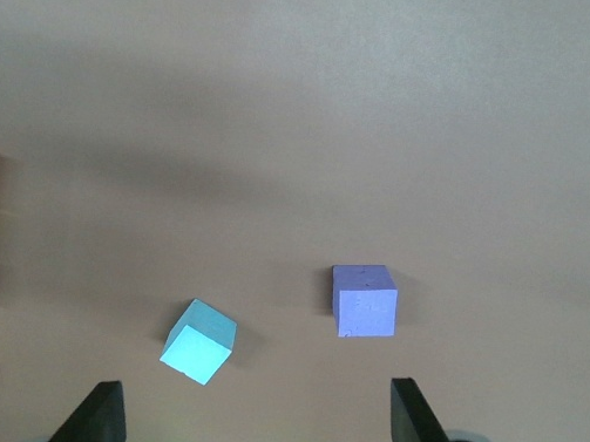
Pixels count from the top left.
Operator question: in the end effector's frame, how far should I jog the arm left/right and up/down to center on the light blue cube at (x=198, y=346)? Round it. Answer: The gripper should go 9 centimetres left and 12 centimetres down.
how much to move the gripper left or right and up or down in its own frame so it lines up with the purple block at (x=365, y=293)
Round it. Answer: The alignment correction needed for the purple block at (x=365, y=293) in the tool frame is 10 centimetres right and 6 centimetres down.
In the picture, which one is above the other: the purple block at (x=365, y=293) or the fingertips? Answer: The purple block at (x=365, y=293) appears above the fingertips in the picture.
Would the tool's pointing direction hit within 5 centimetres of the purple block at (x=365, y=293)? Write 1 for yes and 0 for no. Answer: 0
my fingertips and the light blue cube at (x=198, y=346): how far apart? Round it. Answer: It's 36 centimetres.
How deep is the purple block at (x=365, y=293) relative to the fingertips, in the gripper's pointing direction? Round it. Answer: 31 centimetres or so.
